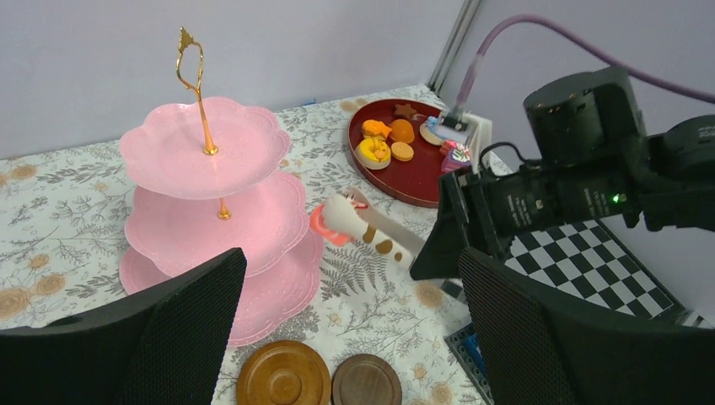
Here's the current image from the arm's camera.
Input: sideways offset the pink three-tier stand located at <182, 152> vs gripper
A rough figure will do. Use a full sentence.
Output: The horizontal offset in the image from the tool tip to the pink three-tier stand located at <182, 152> is 17 cm to the left.
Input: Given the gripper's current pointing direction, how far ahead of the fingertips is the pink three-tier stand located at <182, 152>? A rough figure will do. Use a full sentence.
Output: In the pointing direction, the distance still to close between the jaws and the pink three-tier stand located at <182, 152> is 19 cm.
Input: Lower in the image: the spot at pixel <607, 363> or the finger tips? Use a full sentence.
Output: The spot at pixel <607, 363> is lower in the image.
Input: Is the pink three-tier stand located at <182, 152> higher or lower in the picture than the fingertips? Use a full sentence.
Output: In the picture, the pink three-tier stand located at <182, 152> appears higher than the fingertips.
